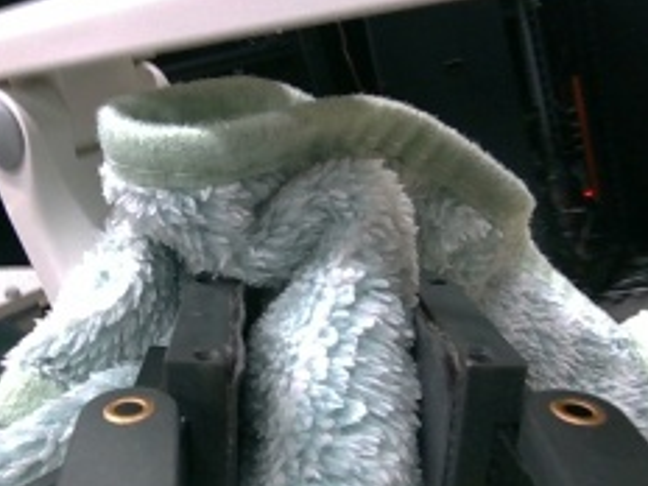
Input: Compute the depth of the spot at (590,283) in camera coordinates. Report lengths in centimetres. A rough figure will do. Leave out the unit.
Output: 205
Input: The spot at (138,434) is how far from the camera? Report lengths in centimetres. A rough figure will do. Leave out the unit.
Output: 6
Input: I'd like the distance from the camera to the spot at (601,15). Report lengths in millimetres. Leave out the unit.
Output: 1878
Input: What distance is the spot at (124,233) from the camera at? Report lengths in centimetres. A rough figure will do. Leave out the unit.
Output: 9
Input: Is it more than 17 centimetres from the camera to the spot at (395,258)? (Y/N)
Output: N
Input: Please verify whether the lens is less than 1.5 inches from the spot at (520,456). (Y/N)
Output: N
